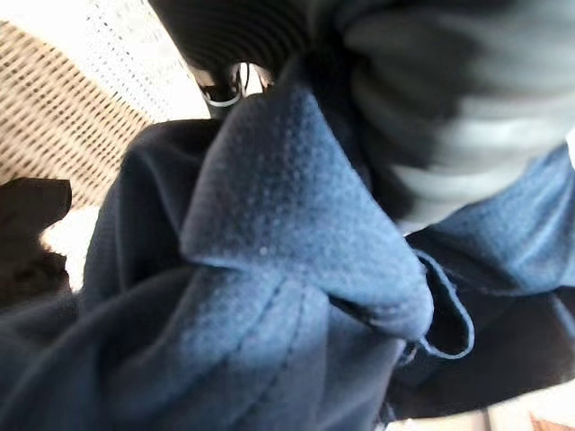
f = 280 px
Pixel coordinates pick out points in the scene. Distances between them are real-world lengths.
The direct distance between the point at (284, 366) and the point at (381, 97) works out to 6 centimetres.
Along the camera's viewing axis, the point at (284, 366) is 6 centimetres out.
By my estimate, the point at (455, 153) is 6 centimetres from the camera.
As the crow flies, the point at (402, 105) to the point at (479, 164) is 2 centimetres.
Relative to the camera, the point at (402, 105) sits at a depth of 6 centimetres.
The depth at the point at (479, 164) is 6 centimetres.
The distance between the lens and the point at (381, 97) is 6 centimetres.
